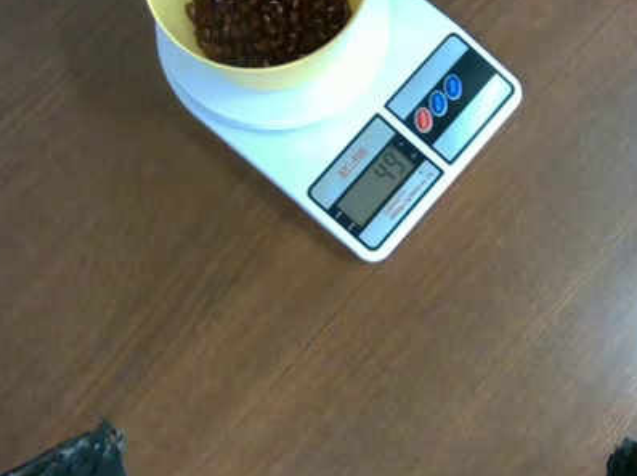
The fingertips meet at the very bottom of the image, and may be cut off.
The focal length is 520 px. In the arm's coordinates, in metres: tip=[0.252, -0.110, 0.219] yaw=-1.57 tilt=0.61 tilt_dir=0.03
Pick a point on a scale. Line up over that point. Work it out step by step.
Scale: at (413, 145)
Where the gripper would land: (376, 392)
Error right in the image ≈ 0.022 m
Error up in the image ≈ 0.151 m
Image right, in the arm's axes = (cos(yaw), sin(yaw)) = (cos(-1.57), sin(-1.57)) = (0.001, -1.000)
Image up, in the arm's axes = (-sin(yaw), cos(yaw)) = (1.000, 0.001)
Move = error right × image right + error up × image up = 0.022 × (0.001, -1.000) + 0.151 × (1.000, 0.001) = (0.151, -0.022) m
Target = tip + move = (0.252, -0.110) + (0.151, -0.022) = (0.403, -0.132) m
Distance to move = √(0.151² + (-0.022)²) = 0.153 m
Lined up already (within 0.02 m)? 0.153 ≥ 0.02, so no
